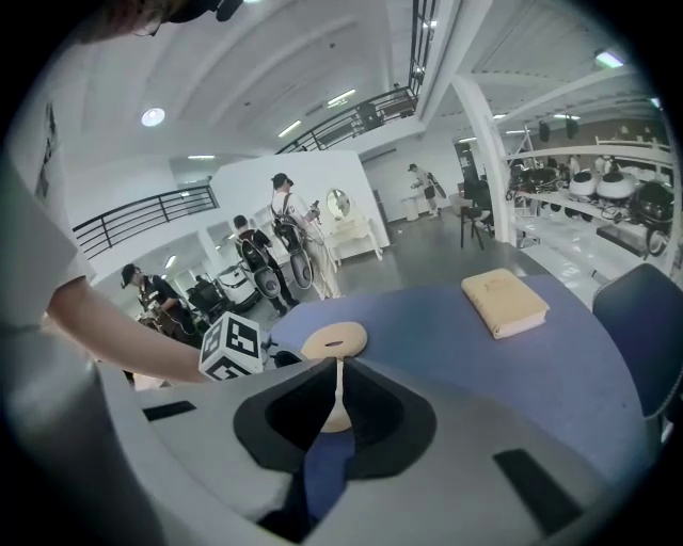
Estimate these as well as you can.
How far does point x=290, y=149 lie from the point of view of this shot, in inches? 161.7 inches
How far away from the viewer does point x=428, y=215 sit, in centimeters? 469.7 centimeters
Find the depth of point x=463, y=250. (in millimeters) 2090 millimeters
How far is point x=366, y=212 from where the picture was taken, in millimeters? 3057 millimeters
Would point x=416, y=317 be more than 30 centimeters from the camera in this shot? yes
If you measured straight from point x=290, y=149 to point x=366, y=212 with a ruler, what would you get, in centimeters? 351.3 centimeters
